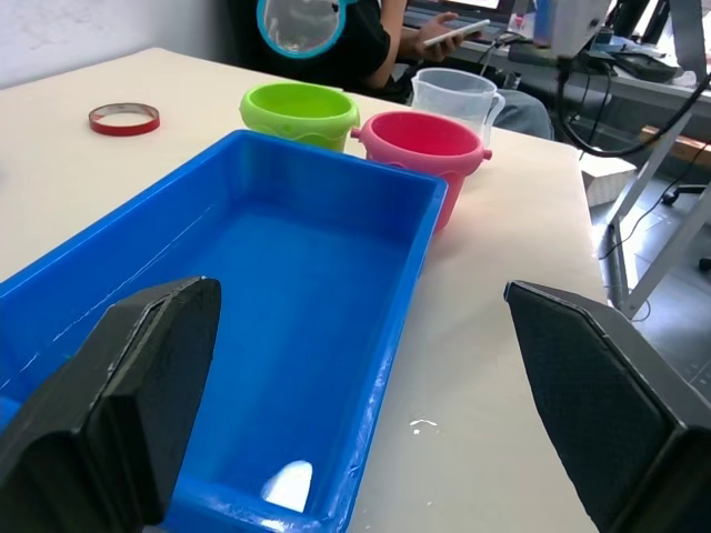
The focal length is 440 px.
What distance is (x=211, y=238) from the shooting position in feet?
1.205

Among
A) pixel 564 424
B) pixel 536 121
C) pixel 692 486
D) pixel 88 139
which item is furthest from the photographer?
pixel 536 121

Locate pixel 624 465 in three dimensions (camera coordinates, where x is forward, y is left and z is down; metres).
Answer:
(0.061, -0.039, 0.029)

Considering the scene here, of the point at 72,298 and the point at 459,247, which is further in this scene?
the point at 459,247

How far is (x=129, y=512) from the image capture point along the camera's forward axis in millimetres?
62

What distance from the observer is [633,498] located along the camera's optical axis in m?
0.060

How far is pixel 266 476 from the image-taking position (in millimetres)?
215

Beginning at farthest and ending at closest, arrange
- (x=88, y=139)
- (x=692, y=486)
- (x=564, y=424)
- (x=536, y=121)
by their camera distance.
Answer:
1. (x=536, y=121)
2. (x=88, y=139)
3. (x=564, y=424)
4. (x=692, y=486)

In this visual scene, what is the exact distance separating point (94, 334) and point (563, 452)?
0.263ft

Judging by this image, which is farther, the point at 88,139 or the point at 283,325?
the point at 88,139

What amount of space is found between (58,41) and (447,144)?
0.664 m

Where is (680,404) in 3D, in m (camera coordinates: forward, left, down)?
(0.056, -0.043, 0.018)

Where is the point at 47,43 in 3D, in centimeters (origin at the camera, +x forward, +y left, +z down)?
(68.1, 48.4, -34.8)

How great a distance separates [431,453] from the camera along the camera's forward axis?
0.243 meters

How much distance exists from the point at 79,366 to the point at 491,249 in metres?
0.418

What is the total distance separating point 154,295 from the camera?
0.076 metres

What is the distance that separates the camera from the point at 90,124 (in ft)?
1.820

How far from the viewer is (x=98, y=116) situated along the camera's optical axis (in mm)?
586

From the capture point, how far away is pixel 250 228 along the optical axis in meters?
0.392

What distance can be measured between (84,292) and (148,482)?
233 millimetres

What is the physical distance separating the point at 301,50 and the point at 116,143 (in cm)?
44.7

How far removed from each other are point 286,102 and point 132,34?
1.754 feet
